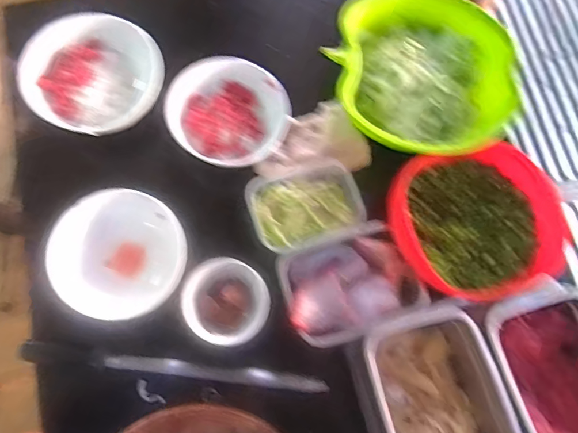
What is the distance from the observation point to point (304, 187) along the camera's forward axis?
0.635m

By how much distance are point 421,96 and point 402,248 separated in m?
0.244

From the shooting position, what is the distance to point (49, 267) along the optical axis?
0.516 meters

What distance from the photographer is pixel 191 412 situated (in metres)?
0.532

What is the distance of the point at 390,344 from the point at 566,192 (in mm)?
1223

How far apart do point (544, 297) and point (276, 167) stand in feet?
1.273

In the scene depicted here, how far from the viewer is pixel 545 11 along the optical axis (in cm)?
171.4

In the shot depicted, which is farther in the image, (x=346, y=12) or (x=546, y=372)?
(x=346, y=12)

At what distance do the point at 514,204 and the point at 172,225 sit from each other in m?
0.485

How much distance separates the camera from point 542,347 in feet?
1.892

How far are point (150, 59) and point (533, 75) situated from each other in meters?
1.475

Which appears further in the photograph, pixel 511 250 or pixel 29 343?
pixel 511 250

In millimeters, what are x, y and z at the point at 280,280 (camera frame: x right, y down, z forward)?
(-13, 84, 570)

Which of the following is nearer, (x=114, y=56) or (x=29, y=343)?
(x=29, y=343)

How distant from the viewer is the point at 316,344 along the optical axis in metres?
0.539

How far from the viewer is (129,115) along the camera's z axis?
1.969 ft

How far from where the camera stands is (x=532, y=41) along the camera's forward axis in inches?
65.63

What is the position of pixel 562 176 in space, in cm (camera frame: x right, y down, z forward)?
(88.5, -13.2, 147.4)

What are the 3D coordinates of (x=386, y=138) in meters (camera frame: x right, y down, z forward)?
(0.139, -0.114, 0.634)

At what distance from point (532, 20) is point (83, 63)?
1721 millimetres

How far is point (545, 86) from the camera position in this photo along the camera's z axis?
163.5 cm
